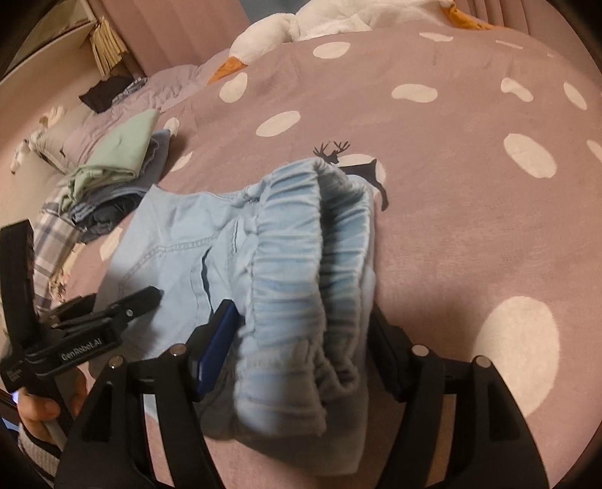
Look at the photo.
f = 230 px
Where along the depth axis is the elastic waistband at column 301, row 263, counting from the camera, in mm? 87 millimeters
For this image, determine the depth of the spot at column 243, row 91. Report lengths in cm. 34.2 centimeters
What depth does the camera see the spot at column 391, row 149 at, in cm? 18.5 centimeters
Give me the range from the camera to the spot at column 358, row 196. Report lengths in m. 0.121 meters
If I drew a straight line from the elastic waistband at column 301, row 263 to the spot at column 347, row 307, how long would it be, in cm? 3.0 centimeters
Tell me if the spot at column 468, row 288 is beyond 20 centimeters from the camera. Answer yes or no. no
